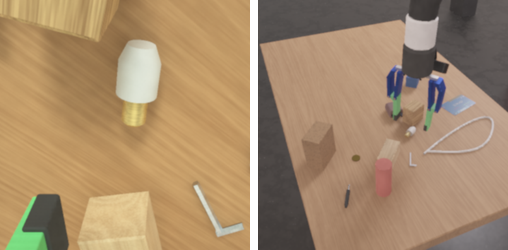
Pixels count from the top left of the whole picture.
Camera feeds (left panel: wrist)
**From the camera's point of view, is the hex key at [212, 215] or the plug at [138, 80] farther away?
A: the plug B: the hex key**
B

**Now determine: the spot at [99, 25] or the spot at [239, 21], which is farther from the camera?
A: the spot at [239, 21] B: the spot at [99, 25]**
A

**Straight-line distance, the plug at [138, 80] to the spot at [234, 47]?
A: 0.02 metres B: 0.01 metres C: 0.04 metres**
C

**How far away does the spot at [167, 127] sit from the point where this was shot?
A: 0.27 metres B: 0.17 metres**
B

**Guess how far the spot at [118, 151] is from the lens.
A: 0.18 metres B: 0.34 metres**
A

